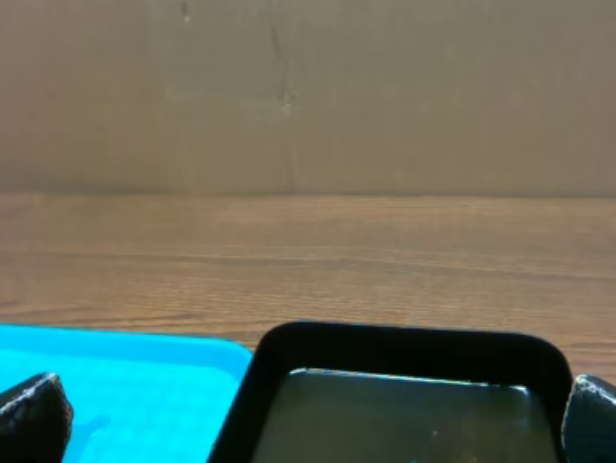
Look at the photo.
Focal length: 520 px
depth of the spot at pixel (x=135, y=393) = 37 centimeters
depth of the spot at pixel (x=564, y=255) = 49 centimeters
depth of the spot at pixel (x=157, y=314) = 46 centimeters
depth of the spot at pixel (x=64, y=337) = 42 centimeters
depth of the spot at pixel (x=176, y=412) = 35 centimeters
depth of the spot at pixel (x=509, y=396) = 33 centimeters
